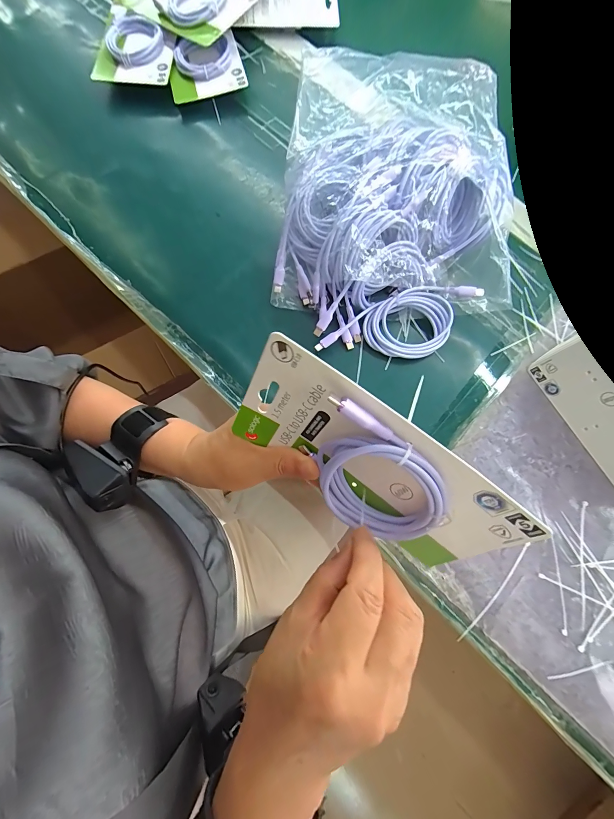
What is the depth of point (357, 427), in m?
0.193
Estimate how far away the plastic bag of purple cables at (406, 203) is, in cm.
37.2
